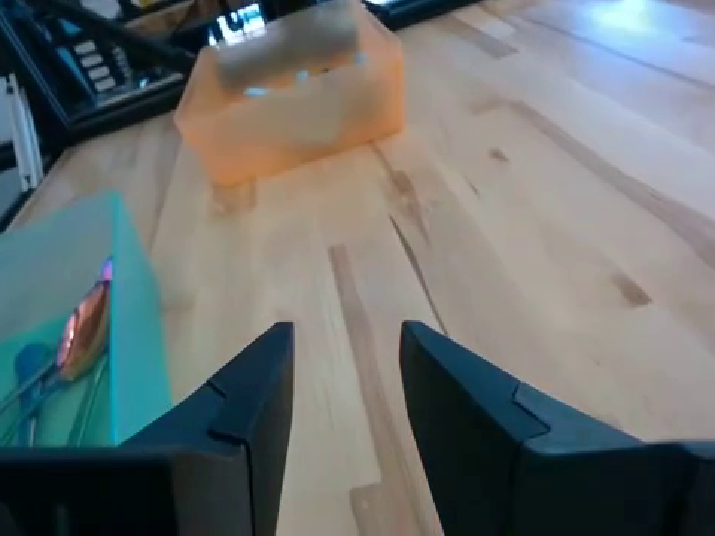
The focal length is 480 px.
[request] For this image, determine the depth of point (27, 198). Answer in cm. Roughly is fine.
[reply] The camera sees point (27, 198) at a depth of 53 centimetres.
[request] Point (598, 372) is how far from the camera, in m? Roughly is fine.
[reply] From where the picture was taken, point (598, 372) is about 0.20 metres away.
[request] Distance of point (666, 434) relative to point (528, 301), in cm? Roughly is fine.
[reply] The distance of point (528, 301) from point (666, 434) is about 8 centimetres.
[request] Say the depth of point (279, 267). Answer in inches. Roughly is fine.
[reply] Seen from the camera, point (279, 267) lies at a depth of 12 inches.
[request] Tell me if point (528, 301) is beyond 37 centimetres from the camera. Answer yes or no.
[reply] No.
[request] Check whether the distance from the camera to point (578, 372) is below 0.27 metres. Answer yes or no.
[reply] Yes.
